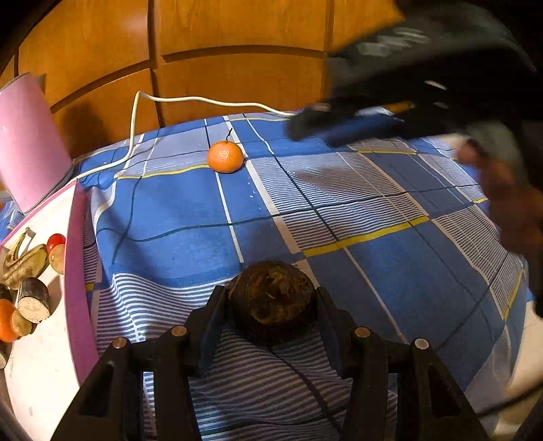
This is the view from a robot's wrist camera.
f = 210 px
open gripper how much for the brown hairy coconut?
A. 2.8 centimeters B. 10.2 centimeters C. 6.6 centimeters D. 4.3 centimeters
D.
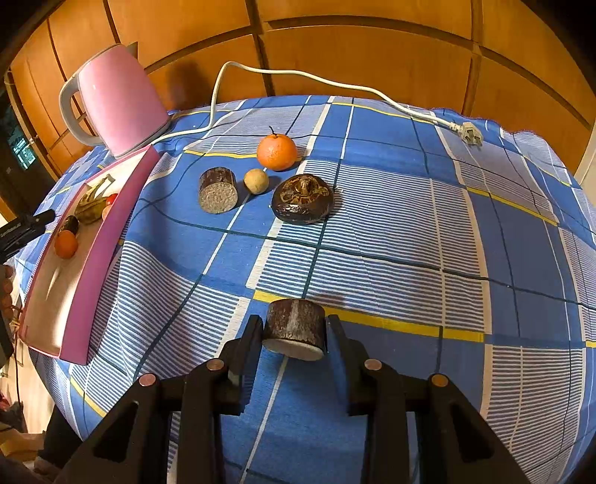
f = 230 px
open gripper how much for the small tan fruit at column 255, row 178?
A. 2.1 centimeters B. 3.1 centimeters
A.
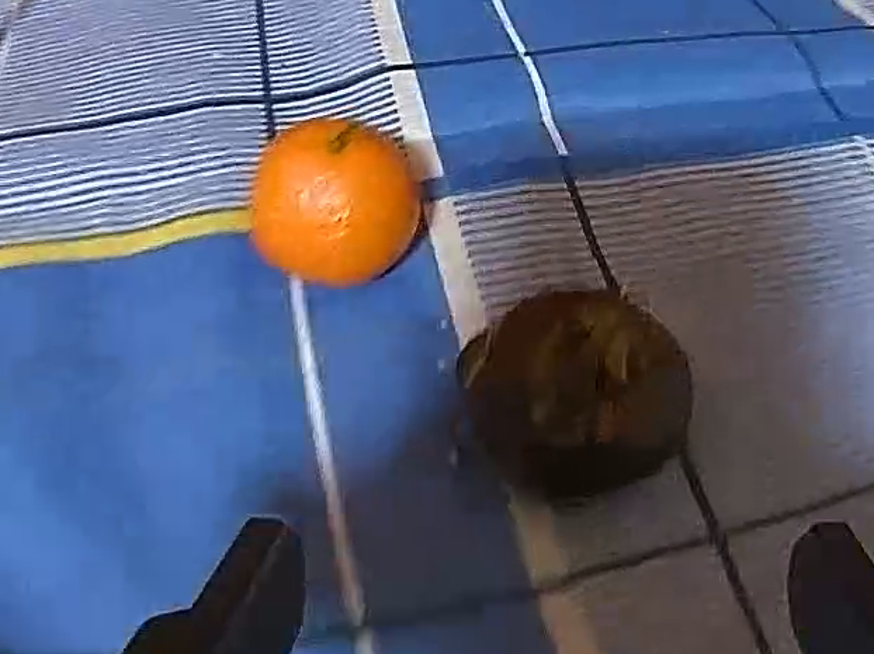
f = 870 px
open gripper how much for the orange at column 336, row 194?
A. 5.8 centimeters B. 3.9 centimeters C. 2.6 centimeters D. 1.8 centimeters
B.
